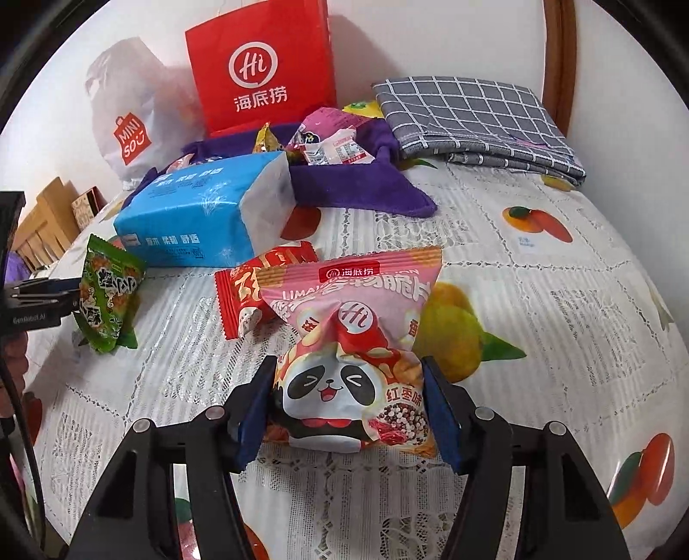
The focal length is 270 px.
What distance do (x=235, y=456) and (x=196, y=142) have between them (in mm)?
491

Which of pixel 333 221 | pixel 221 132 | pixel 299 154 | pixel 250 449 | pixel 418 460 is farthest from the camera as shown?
pixel 221 132

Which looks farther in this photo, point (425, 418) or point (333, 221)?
point (333, 221)

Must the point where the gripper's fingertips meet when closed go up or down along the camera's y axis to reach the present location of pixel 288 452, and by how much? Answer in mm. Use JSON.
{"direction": "down", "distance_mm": 32}

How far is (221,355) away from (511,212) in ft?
0.858

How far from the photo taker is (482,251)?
17.6cm

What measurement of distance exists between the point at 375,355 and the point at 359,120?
0.267 meters

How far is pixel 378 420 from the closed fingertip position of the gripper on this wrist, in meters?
0.044

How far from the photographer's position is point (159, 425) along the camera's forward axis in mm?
102

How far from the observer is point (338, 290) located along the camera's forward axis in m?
0.101

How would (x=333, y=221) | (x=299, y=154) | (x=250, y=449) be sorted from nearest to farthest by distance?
(x=250, y=449) < (x=333, y=221) < (x=299, y=154)

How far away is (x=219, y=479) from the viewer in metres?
0.047

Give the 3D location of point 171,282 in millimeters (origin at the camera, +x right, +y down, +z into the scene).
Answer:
(-143, -9, 178)

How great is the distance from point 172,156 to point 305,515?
1.775ft

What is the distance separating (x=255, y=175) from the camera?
0.159 m

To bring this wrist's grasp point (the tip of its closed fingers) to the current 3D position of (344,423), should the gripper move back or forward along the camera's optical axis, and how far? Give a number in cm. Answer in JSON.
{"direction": "back", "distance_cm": 4.0}

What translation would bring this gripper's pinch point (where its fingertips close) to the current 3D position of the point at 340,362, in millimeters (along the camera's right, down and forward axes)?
(-4, -12, -39)

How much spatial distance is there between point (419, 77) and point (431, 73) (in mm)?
52

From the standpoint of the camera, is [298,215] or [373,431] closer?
[373,431]

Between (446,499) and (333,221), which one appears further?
(333,221)

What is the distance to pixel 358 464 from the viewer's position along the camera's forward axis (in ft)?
0.308

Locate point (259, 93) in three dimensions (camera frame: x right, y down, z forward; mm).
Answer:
(-143, -316, 313)

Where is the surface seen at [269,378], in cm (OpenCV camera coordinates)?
(-3.2, 3.3, 9.7)

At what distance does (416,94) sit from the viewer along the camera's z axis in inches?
13.32

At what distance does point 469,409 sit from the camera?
75mm

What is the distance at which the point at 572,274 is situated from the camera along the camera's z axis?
0.154m

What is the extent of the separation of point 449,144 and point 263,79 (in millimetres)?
296
